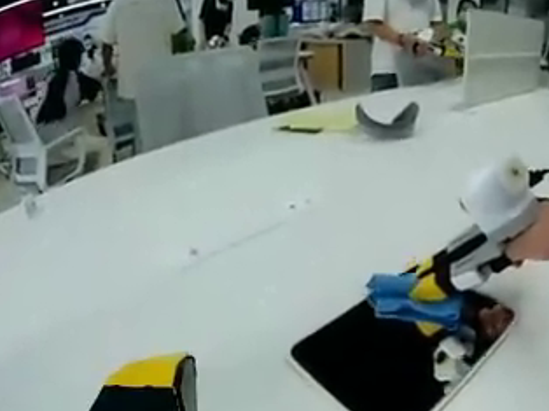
The direct distance between pixel x=196, y=109 and the yellow sheet at x=319, y=121 works out to 40.8 cm.
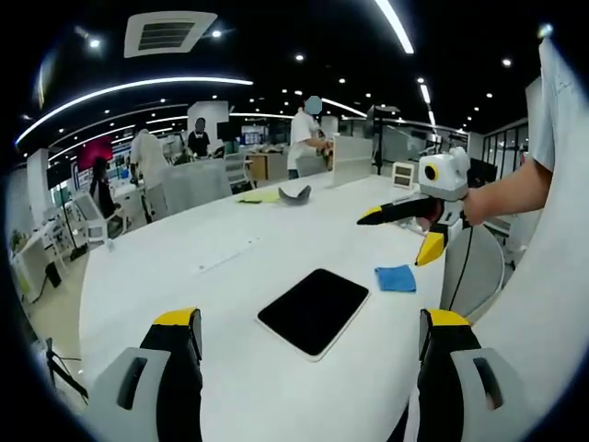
The direct distance between the white table at x=230, y=276 and pixel x=246, y=342 works out to 21.5 cm.
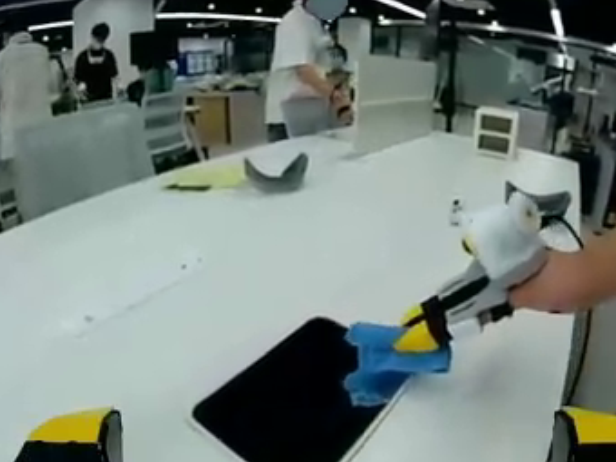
The direct distance between pixel x=504, y=125 and the table at x=89, y=310 works out to 155.7 cm.
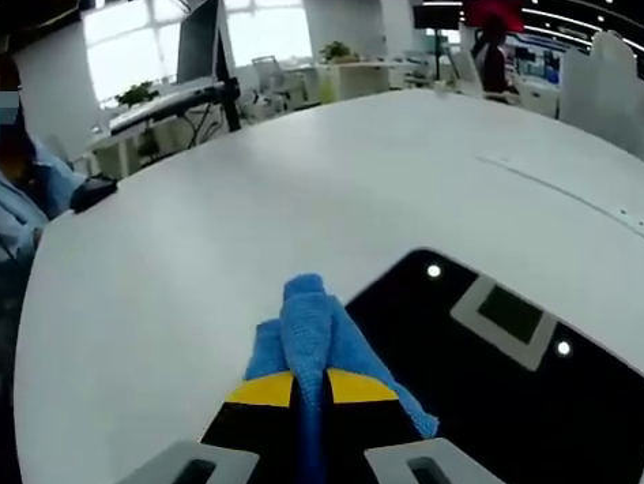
The direct distance between pixel x=158, y=411 and the blue cleaning cloth at x=315, y=327 works out to 9.9 cm.
